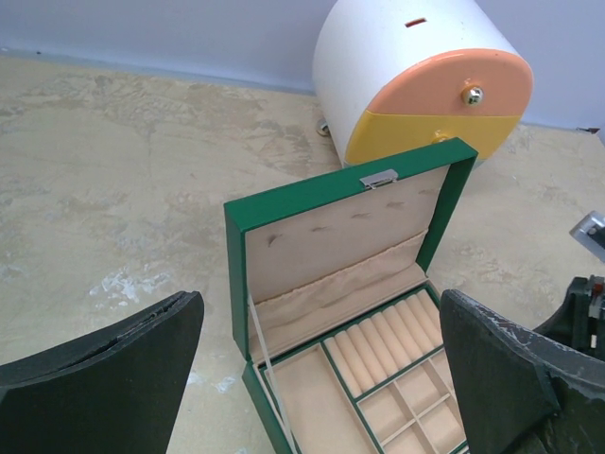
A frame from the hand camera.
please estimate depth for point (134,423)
~0.103 m.
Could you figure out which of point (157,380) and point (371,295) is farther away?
Point (371,295).
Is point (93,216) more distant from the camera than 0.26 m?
Yes.
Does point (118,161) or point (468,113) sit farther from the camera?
Point (118,161).
